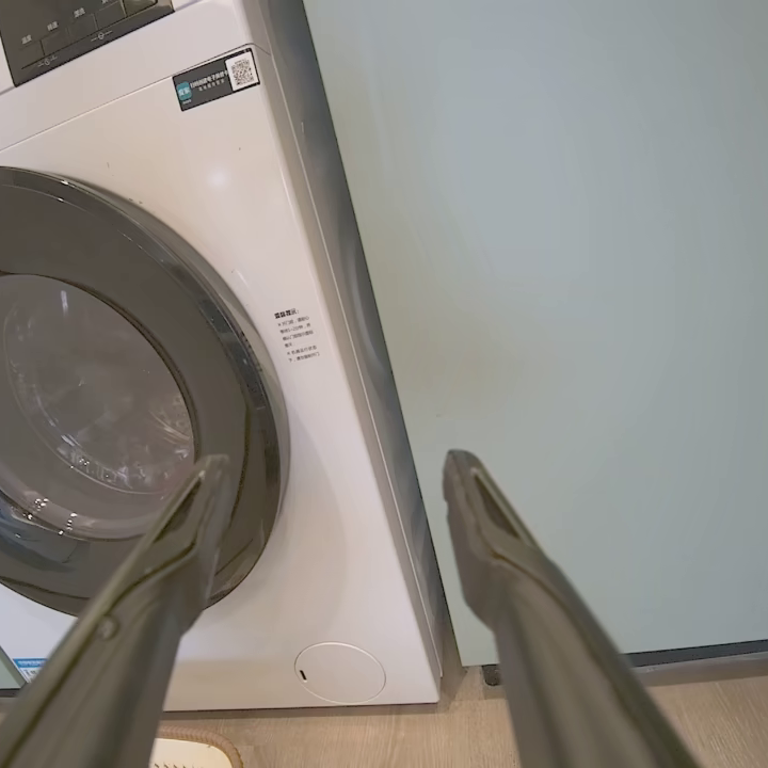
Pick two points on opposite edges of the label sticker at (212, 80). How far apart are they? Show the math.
Actual span ≈ 6.6 cm
Endpoints: (176, 93), (255, 65)
Span in the image = √((255 − 176)² + (93 − 65)²) = 84 px
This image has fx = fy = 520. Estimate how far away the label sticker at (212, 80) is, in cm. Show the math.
Depth = focal length × actual span ÷ span in the image = 520 × 6.6 ÷ 84 = 40.9 cm
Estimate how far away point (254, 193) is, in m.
0.421
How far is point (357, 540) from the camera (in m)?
0.541
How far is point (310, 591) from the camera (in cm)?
58.1
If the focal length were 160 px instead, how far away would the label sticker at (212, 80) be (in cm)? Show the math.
Depth = focal length × actual span ÷ span in the image = 160 × 6.6 ÷ 84 = 12.6 cm
